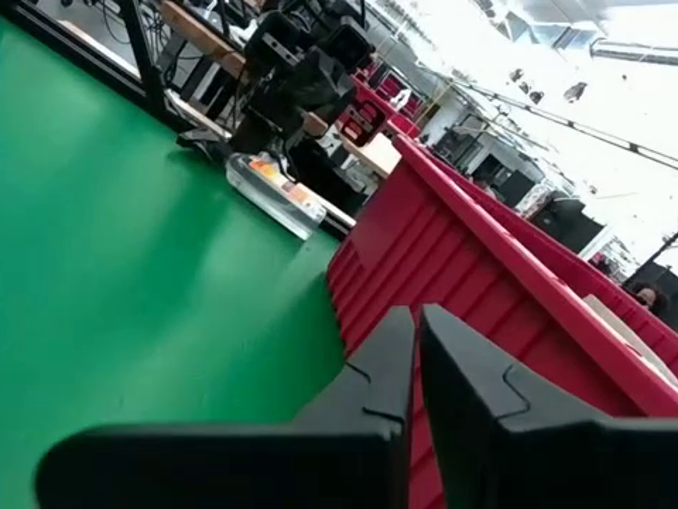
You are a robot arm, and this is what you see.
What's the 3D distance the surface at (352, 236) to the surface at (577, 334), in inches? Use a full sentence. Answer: Taking depth into account, the surface at (352, 236) and the surface at (577, 334) are 15.4 inches apart.
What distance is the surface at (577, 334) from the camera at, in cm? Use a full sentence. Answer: The range from the camera to the surface at (577, 334) is 23.6 centimetres.
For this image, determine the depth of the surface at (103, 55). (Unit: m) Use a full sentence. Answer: In this image, the depth of the surface at (103, 55) is roughly 0.710 metres.
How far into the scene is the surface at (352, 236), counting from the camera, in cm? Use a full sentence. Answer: The estimated depth of the surface at (352, 236) from the camera is 60.7 centimetres.
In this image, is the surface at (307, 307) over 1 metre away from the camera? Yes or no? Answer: no
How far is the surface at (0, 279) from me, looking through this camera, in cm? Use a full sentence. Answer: Relative to the camera, the surface at (0, 279) sits at a depth of 28.8 centimetres.
